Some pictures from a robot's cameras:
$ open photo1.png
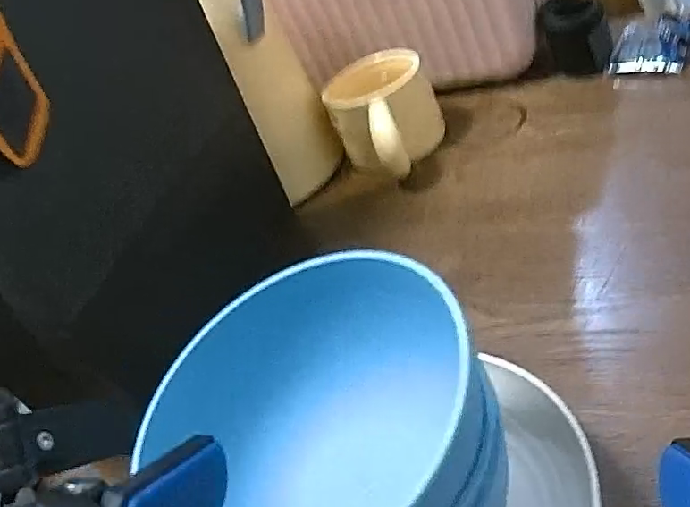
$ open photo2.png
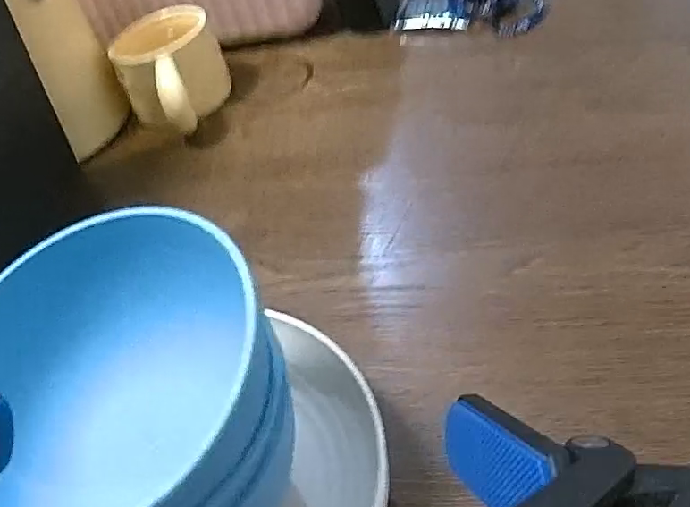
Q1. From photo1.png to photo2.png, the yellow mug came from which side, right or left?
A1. right

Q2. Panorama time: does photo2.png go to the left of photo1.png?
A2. no

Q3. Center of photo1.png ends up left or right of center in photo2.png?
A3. left

